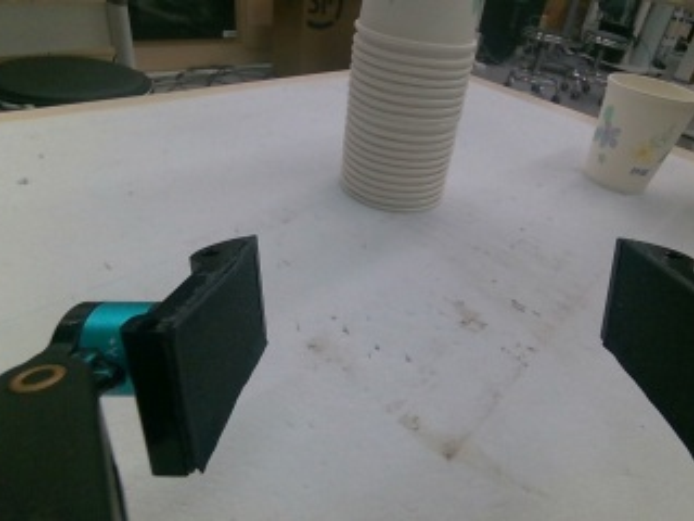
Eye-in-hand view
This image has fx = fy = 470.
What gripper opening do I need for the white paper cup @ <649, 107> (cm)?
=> roughly 5.7 cm
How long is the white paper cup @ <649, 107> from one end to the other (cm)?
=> roughly 9.9 cm
